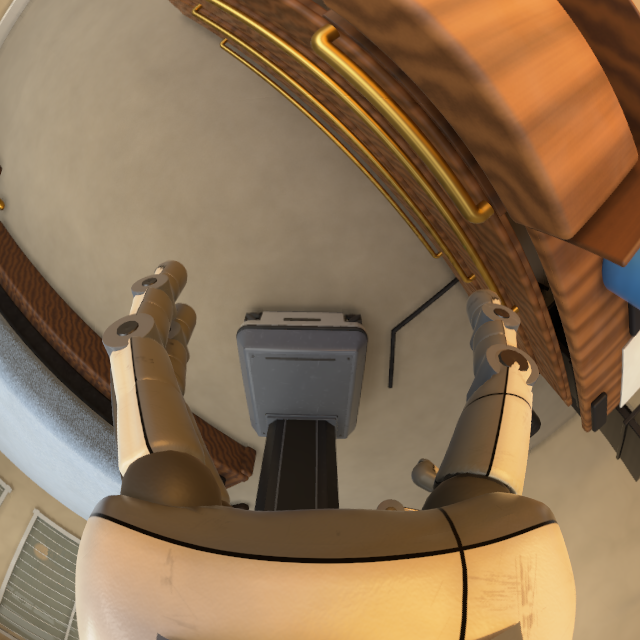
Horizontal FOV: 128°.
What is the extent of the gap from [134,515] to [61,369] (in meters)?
1.613

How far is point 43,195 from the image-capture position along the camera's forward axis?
870mm

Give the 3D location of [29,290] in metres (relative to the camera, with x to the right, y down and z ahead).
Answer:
(-1.532, -0.156, 0.947)

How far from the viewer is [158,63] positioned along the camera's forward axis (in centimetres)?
67.4

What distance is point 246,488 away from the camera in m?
1.867

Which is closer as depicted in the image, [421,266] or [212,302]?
[421,266]

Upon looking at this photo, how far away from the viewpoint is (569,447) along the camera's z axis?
149.2 cm

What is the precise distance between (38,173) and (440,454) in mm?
2936

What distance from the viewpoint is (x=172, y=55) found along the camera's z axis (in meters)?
0.665

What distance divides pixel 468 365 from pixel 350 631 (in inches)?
60.18

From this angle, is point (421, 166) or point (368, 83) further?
point (421, 166)

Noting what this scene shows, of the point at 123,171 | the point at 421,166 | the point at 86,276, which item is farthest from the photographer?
the point at 86,276

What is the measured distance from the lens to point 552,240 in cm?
27.1

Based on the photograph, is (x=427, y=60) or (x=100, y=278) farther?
(x=100, y=278)

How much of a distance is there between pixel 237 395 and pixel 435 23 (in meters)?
1.512

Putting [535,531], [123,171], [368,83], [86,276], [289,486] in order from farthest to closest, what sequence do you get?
[86,276] → [123,171] → [289,486] → [368,83] → [535,531]

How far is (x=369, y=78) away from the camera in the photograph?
159 millimetres

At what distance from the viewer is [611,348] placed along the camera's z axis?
0.354 m

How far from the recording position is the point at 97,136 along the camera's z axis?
78.8 centimetres

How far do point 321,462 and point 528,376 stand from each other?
0.970m

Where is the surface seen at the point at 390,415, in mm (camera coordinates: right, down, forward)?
(385, 522, 1475)

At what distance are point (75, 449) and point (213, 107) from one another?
151.6 cm

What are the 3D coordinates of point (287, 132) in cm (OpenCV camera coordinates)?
(-11.5, -66.2, 85.8)
